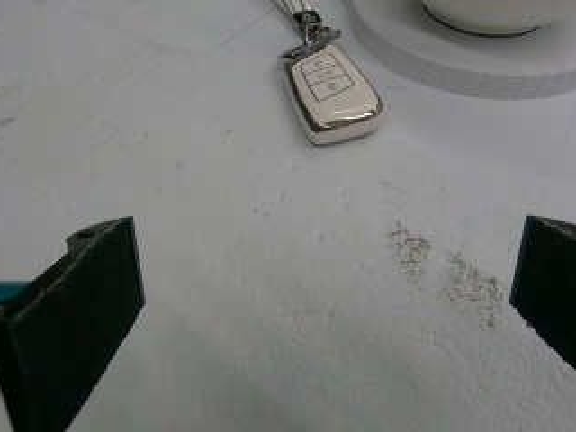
In this image, the depth of the surface at x=402, y=371 is roughly 0.135 meters.
The surface at x=528, y=49 sits deeper in the scene than the surface at x=247, y=346, by 0.079 meters.
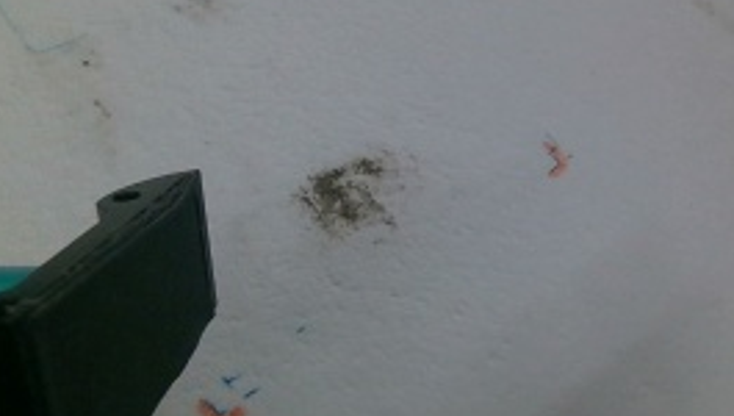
In this image, the depth of the surface at x=167, y=284 is roughly 0.083 meters.
The surface at x=666, y=159 sits deeper in the scene than the surface at x=502, y=406, by 0.032 meters.
